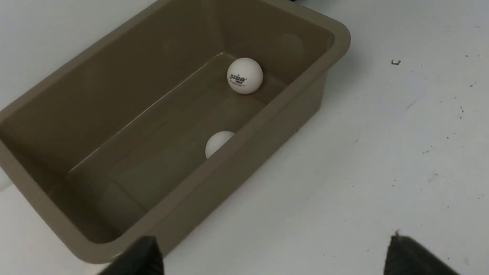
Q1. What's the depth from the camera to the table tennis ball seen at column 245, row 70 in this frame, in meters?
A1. 0.510 meters

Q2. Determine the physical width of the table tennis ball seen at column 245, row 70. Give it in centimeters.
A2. 3.9 centimeters

